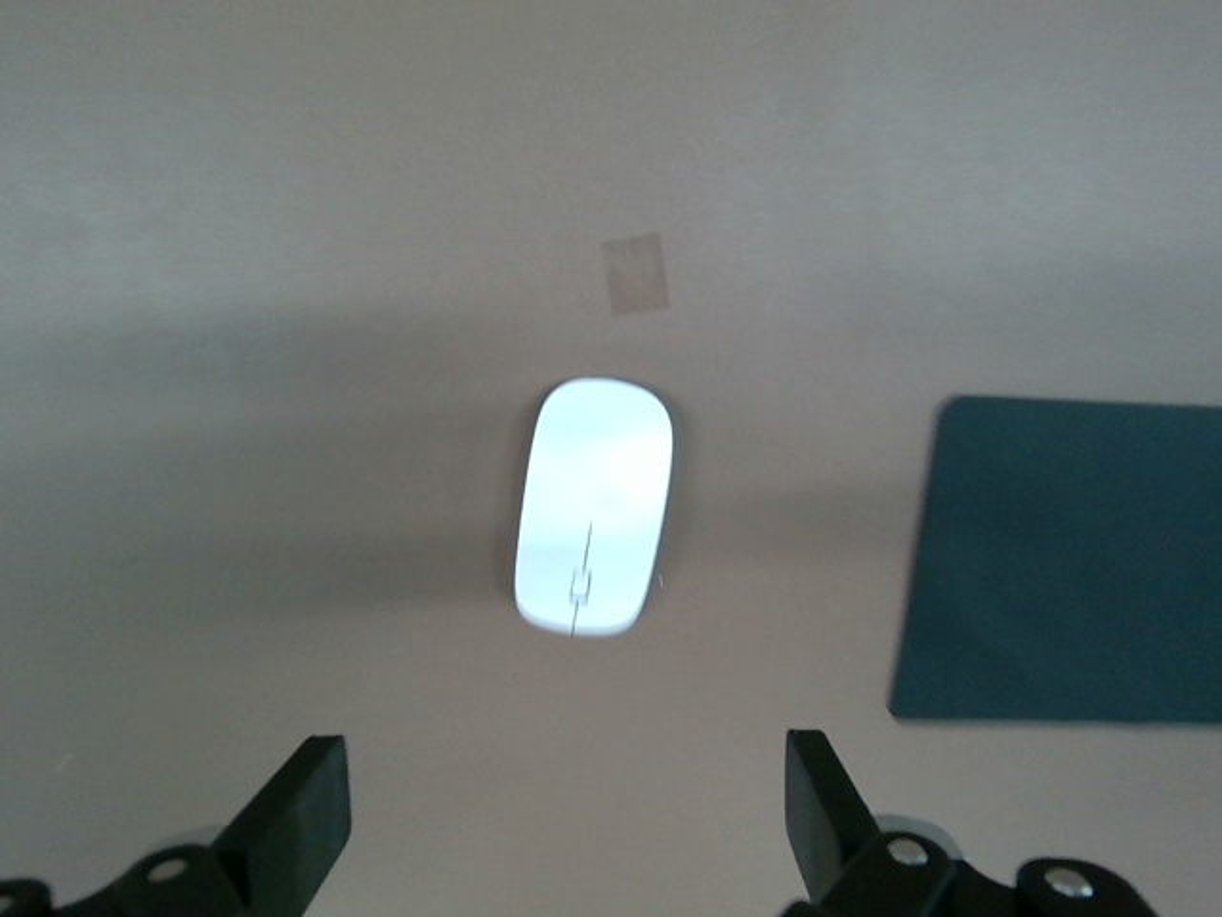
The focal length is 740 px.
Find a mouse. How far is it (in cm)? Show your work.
Pixel: (594, 505)
Edges: (573, 635), (613, 378)
Size in the image = sqrt((613 - 573)**2 + (635 - 378)**2) = 260 px
Physical size ~ 11.6 cm
Depth = focal length * physical size / size in the image = 740 * 11.6 / 260 = 33.0 cm
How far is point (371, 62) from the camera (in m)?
0.278
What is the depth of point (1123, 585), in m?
0.344
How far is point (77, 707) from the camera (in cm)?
33.9
